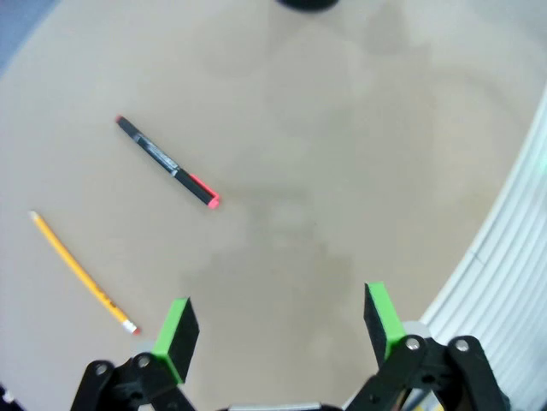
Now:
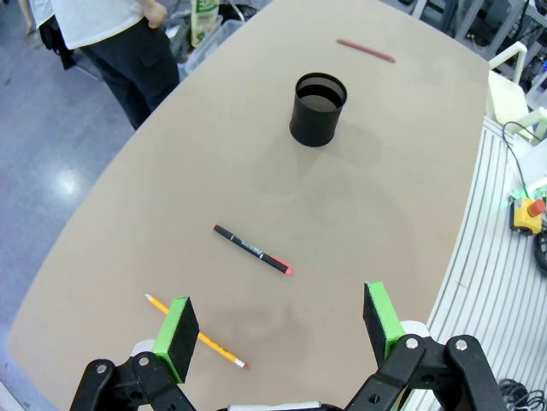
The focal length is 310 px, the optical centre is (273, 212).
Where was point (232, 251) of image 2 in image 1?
[137, 158]
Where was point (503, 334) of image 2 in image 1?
[509, 331]
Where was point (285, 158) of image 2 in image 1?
[248, 22]
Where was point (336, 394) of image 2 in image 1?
[262, 394]
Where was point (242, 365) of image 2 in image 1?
[133, 329]
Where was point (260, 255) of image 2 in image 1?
[173, 171]
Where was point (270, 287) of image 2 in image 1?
[184, 222]
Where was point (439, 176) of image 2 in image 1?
[490, 100]
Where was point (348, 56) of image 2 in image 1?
out of view
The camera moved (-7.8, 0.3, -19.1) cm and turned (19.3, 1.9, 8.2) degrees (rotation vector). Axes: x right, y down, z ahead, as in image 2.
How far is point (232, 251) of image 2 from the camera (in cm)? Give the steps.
In image 1: (137, 158)
Lens distortion: too large to triangulate
Estimated depth ≈ 46.3 cm
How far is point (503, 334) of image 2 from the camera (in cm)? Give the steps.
In image 1: (509, 331)
Lens distortion: too large to triangulate
Estimated depth ≈ 54.6 cm
